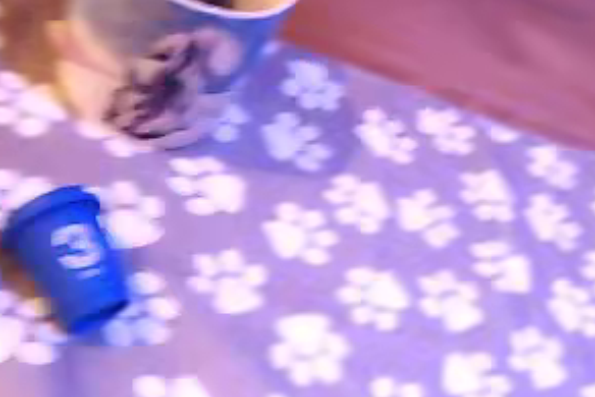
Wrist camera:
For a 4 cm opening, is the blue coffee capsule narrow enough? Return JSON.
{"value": true}
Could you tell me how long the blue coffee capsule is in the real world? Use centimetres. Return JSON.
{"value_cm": 4.6}
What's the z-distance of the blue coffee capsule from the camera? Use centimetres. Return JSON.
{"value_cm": 30.0}
